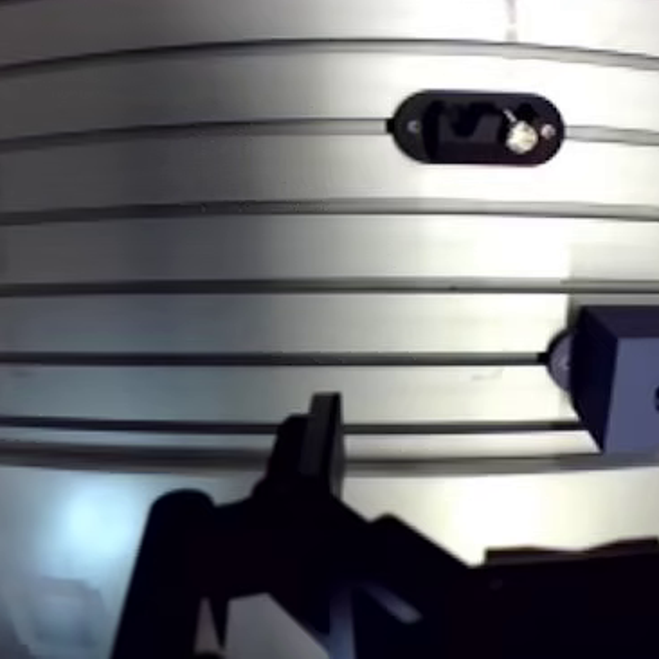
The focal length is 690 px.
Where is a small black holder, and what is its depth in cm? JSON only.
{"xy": [474, 125], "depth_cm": 39.1}
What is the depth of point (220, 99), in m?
0.398
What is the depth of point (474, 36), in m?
0.393
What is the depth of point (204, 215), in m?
0.420
